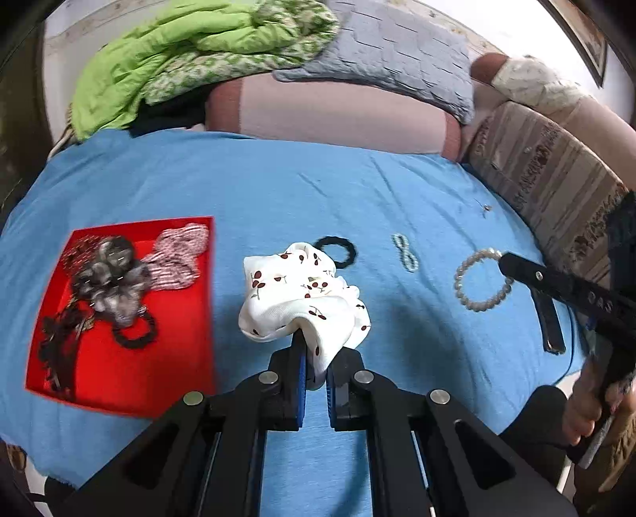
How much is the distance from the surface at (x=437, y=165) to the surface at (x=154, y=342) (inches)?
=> 30.4 inches
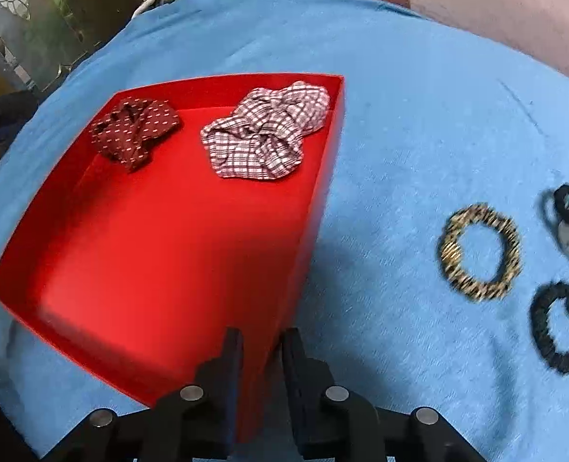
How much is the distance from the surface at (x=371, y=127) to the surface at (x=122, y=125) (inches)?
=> 7.9 inches
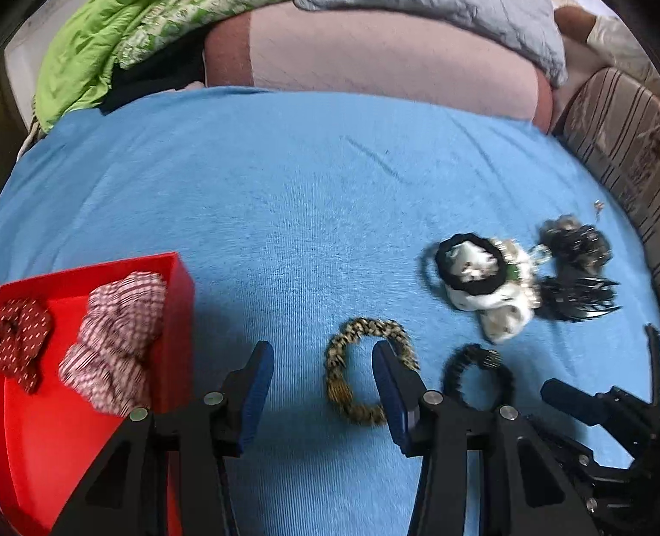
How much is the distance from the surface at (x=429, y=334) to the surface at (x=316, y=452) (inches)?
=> 3.8 inches
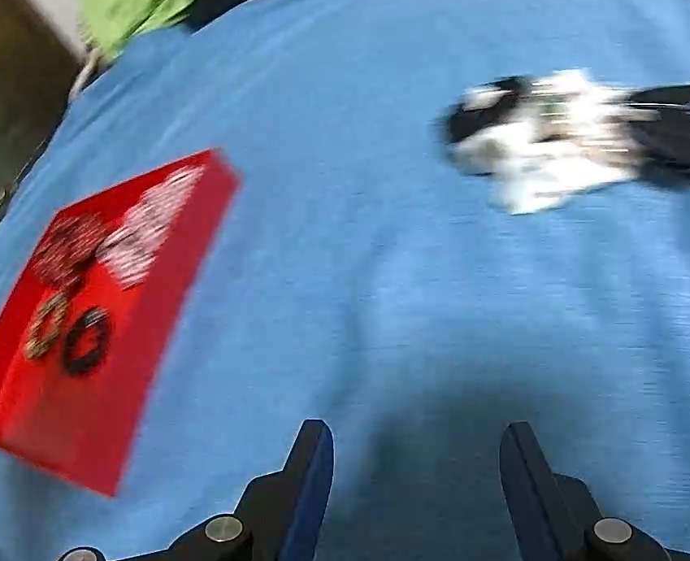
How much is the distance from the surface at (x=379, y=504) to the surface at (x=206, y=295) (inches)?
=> 6.9 inches
